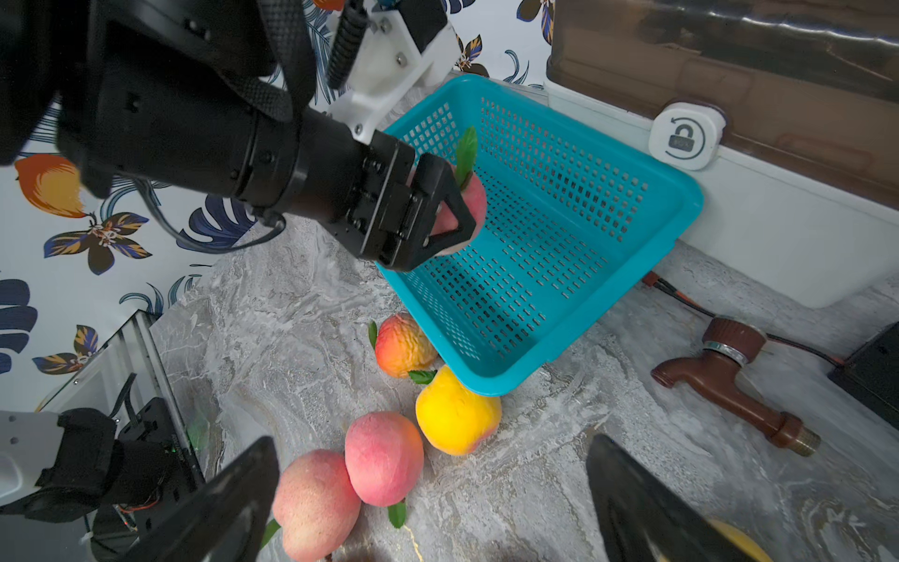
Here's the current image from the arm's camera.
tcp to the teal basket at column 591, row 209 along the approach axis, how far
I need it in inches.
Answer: Around 12.1 in to go.
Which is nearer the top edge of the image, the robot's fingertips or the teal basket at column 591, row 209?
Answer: The teal basket at column 591, row 209 is nearer the top of the image than the robot's fingertips.
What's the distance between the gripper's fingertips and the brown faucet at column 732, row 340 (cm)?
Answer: Around 31.1 cm, I'd say.
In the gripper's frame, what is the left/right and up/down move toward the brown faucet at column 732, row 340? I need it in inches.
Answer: Move the gripper 10.0 in right and 3.2 in down.
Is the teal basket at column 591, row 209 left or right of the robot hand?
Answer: Confirmed: right.
